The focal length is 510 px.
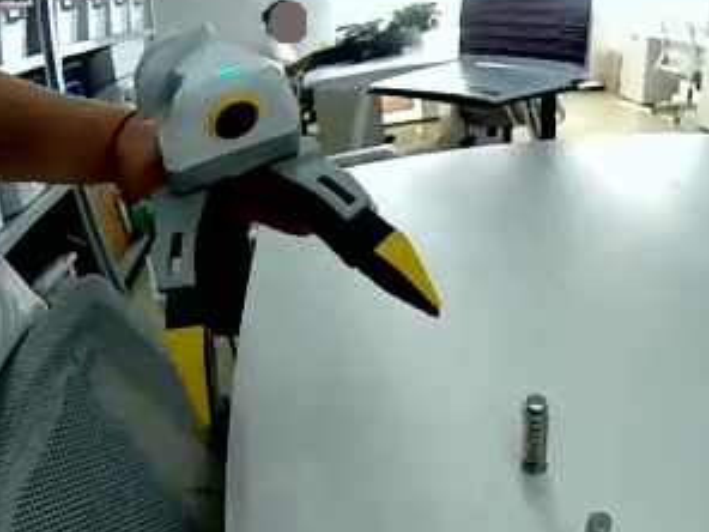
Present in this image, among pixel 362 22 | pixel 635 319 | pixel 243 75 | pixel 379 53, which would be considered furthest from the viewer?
pixel 362 22

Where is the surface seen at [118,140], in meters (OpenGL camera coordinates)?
(-0.165, 0.088, -0.315)

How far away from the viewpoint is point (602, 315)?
392 mm

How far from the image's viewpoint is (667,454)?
0.26 metres

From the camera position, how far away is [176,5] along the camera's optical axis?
3742mm

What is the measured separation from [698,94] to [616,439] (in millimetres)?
4263

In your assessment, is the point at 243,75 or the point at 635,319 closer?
the point at 243,75

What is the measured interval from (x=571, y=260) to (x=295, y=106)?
0.34 meters

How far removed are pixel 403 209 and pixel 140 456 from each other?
17.36 inches

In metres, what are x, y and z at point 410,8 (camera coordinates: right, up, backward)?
(0.249, 1.696, -3.045)

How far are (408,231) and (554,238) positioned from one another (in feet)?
0.55

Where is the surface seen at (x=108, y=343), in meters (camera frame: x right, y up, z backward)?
(-0.180, -0.046, -0.334)

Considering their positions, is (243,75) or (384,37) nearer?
(243,75)

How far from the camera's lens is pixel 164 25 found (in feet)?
12.48

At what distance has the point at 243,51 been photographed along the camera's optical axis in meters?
0.25

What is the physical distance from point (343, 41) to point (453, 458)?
8.879 ft

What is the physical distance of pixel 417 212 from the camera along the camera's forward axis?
62.8cm

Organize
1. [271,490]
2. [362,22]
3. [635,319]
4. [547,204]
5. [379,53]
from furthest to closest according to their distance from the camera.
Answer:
[362,22]
[379,53]
[547,204]
[635,319]
[271,490]

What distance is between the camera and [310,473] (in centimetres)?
31.3

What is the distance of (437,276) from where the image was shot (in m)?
0.49

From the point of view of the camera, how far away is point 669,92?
3.69m

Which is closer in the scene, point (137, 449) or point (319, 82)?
point (137, 449)

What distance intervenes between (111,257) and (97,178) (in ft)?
6.62
